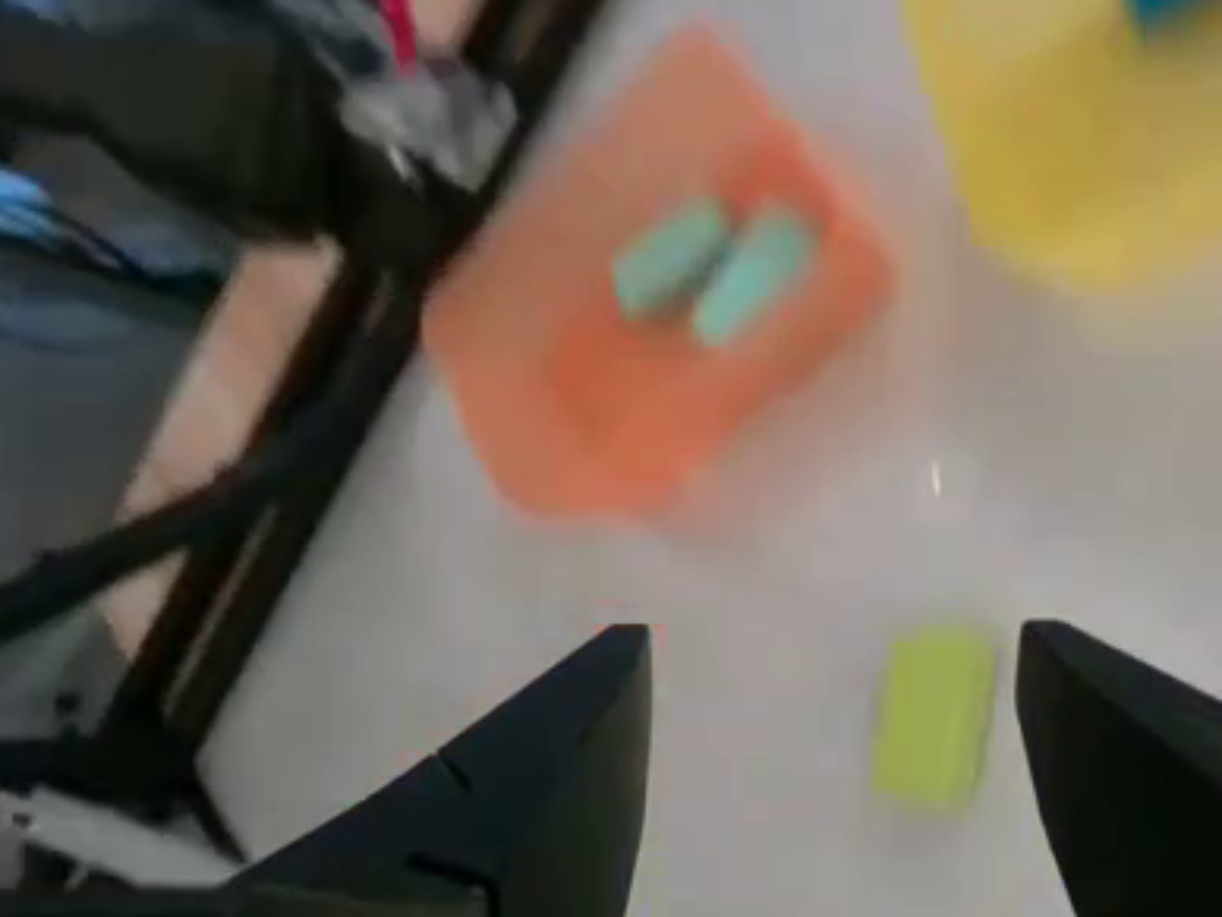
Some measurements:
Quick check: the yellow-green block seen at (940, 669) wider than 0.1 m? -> no
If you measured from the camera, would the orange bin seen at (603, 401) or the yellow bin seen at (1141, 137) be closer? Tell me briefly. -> Closer: the yellow bin
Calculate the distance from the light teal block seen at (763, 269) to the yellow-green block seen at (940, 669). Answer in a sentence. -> It comes to 0.174 m.
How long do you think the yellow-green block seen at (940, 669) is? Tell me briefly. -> Best guess, 0.064 m.
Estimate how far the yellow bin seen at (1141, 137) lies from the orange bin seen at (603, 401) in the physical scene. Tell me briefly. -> ~0.259 m
